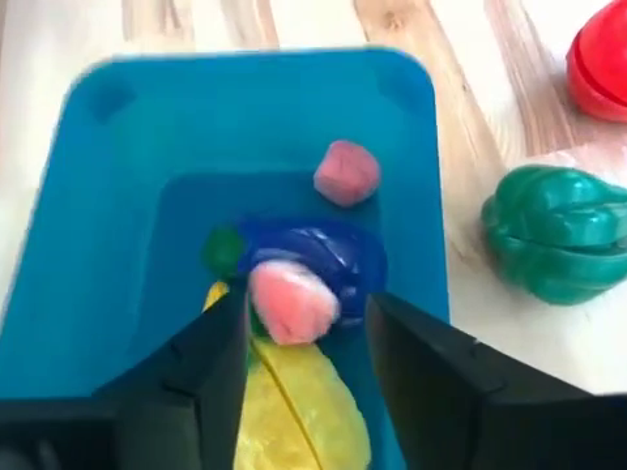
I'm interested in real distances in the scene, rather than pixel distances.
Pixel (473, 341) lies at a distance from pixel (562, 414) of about 3 cm.
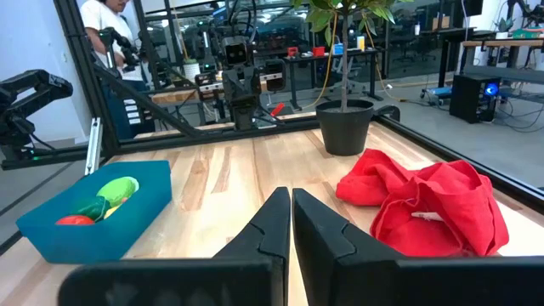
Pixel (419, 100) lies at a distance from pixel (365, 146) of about 434 cm.
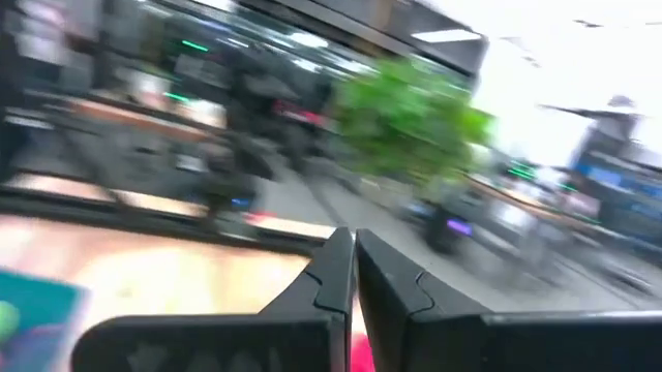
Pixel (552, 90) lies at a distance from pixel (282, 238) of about 461 cm.
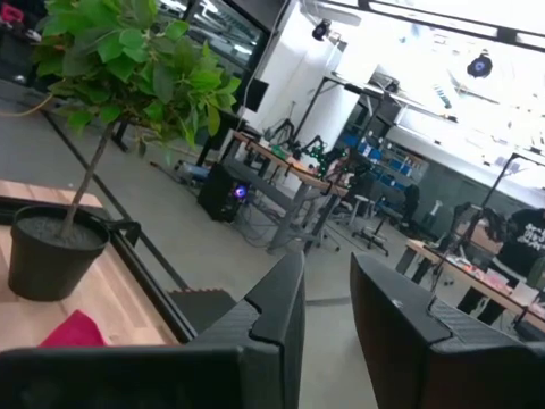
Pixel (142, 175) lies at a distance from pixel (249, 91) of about 169 cm.
